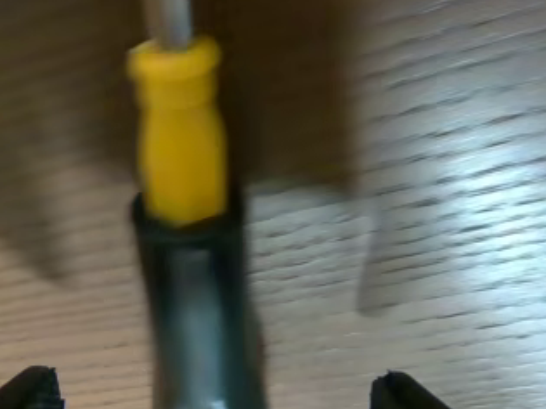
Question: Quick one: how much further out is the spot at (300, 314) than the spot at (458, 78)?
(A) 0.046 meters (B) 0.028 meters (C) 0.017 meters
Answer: (B)

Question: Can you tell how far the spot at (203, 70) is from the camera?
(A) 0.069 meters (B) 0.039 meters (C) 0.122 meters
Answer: (A)

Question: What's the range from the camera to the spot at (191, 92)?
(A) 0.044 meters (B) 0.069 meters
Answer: (B)

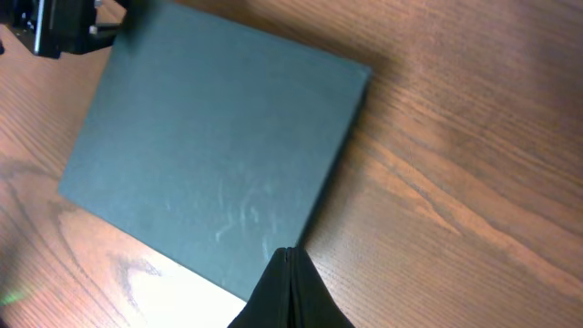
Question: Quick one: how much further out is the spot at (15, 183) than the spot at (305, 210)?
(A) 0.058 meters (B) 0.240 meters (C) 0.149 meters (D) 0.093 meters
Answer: (C)

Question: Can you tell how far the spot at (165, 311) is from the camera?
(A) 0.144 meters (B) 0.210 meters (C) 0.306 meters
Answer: (C)

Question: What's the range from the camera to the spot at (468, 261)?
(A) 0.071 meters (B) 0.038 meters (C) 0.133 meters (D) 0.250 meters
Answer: (D)

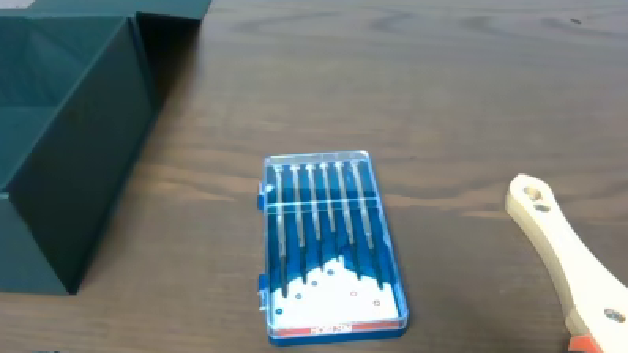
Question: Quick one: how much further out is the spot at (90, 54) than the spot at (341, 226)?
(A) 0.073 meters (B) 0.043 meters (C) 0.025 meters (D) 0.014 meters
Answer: (A)

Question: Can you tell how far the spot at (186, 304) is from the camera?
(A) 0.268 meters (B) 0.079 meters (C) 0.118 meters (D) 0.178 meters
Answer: (A)

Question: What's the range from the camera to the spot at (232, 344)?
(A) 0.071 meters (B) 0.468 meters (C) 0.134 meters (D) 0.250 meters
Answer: (D)

